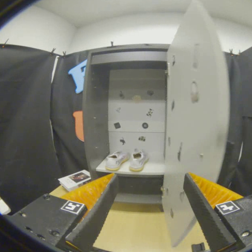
Operator: Checking: how far is the small booklet at (75,179) from my camera right now in inches? Leave out the unit.
Robot: 32.5
Operator: Checking: how far is point (163,136) from my camera right now in inches? Leave out the unit.
Robot: 30.2
Operator: Checking: how far is point (83,162) from my camera right now in inches? Leave out the unit.
Robot: 44.1
Operator: Checking: how far is point (64,130) from my camera right now in inches? Leave out the unit.
Robot: 44.9
Operator: Checking: how far is point (248,189) from my camera right now in inches? Leave out the unit.
Robot: 25.4
Operator: Checking: how far is point (70,152) from my camera right now in inches? Leave out the unit.
Robot: 44.8
